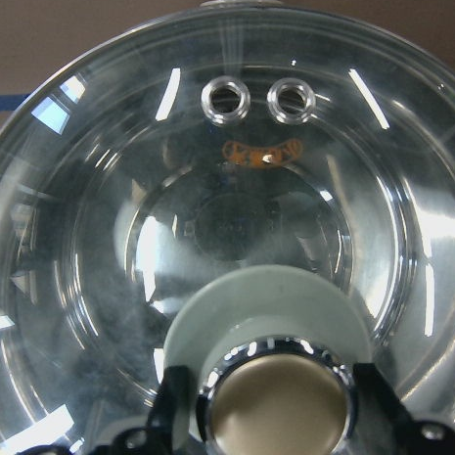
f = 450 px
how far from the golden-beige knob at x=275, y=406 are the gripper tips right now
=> approximately 40 millimeters
